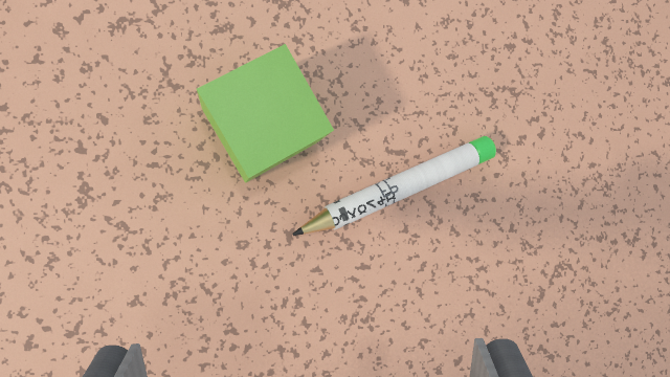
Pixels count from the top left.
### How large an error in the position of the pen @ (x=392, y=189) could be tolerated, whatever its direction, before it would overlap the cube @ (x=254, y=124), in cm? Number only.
2

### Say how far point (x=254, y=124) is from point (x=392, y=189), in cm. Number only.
6

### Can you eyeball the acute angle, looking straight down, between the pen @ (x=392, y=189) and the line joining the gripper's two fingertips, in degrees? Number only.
23

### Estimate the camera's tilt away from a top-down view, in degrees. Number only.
13

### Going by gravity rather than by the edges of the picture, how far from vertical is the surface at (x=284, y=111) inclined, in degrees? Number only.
90

